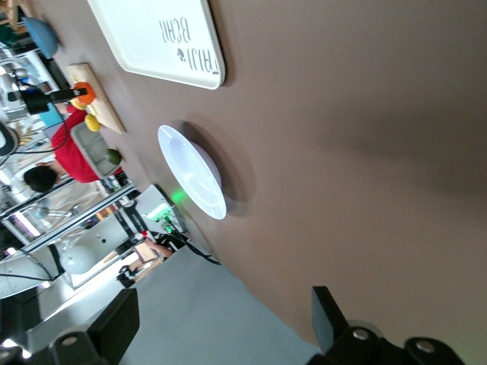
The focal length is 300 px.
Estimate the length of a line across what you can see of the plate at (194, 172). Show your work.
Real span ≈ 20.8 cm
Edge pixels: (164, 124), (225, 216)
Apparent span = √((225 − 164)² + (216 − 124)²) = 110 px
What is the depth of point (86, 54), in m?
0.845
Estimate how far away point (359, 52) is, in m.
0.218
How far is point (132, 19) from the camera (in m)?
0.473
